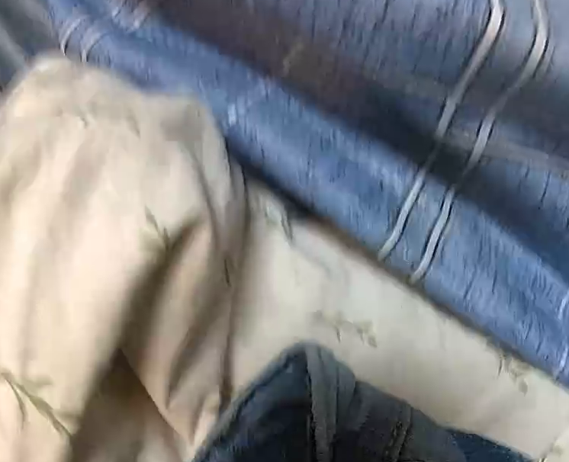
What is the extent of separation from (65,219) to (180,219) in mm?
27

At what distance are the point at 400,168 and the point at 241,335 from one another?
7.9 cm

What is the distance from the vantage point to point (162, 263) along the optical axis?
0.103 metres

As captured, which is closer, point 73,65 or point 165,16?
point 73,65

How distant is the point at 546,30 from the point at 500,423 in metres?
0.129

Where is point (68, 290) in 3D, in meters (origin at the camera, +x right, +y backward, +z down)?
(-0.042, -0.084, 0.010)

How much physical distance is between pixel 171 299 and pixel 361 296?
73 millimetres

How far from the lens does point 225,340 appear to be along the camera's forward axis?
139mm

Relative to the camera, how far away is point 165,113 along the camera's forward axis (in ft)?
0.385

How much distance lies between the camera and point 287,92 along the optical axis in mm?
163

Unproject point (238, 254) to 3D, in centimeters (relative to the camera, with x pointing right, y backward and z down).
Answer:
(-1.6, -15.9, 0.8)

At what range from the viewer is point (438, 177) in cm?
16.0

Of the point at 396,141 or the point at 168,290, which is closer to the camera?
the point at 168,290

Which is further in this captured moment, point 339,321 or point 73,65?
point 339,321

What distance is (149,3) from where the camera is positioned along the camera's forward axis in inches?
6.60

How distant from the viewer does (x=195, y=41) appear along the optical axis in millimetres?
164

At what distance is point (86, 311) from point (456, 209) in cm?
12.7

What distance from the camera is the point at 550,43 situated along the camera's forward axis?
113mm

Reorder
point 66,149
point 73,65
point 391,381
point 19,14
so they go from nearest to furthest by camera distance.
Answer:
point 66,149, point 73,65, point 391,381, point 19,14

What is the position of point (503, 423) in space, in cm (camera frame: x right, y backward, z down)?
(7.5, -13.8, 6.4)

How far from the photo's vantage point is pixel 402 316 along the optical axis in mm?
158

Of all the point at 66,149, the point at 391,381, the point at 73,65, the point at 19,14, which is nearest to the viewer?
the point at 66,149

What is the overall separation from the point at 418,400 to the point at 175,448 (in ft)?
0.256
